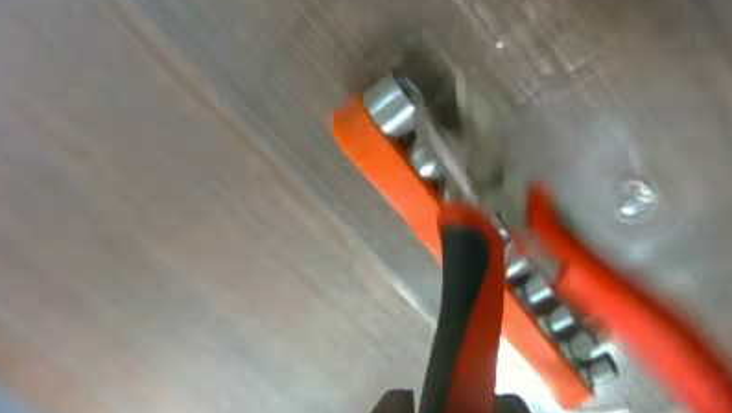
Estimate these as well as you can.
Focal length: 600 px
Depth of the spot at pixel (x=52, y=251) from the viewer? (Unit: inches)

Maybe 9.1 inches.

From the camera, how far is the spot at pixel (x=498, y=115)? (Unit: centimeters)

About 16.5 centimeters from the camera.

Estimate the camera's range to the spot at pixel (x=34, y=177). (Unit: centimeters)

Looks like 21.4 centimeters.

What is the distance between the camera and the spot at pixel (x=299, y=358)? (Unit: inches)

Its depth is about 9.1 inches.

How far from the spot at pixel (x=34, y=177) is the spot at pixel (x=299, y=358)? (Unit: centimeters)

10.9 centimeters or so.

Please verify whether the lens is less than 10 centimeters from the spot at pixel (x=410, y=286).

no

